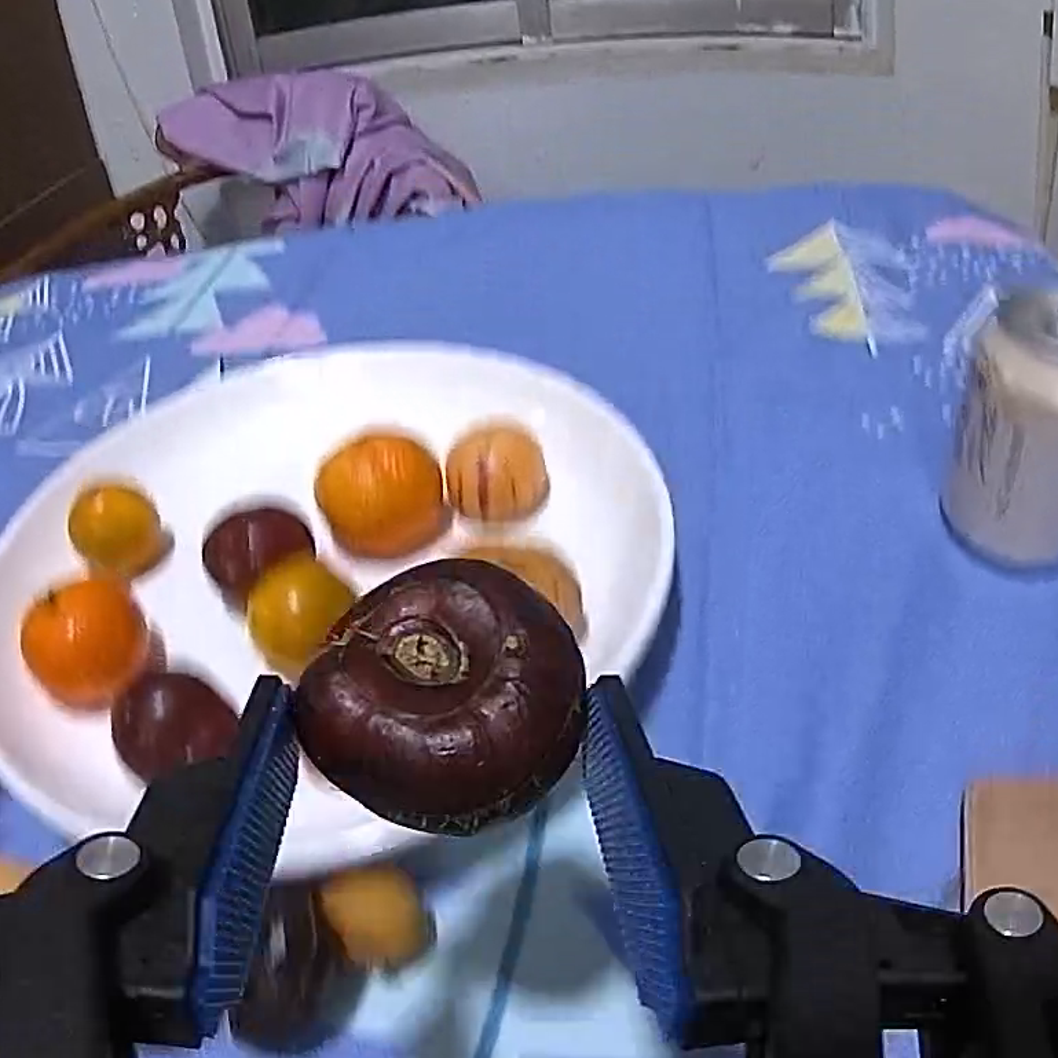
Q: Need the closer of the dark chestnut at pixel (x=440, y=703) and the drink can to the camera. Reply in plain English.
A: The dark chestnut is closest.
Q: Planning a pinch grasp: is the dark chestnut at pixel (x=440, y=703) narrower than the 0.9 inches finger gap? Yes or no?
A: No
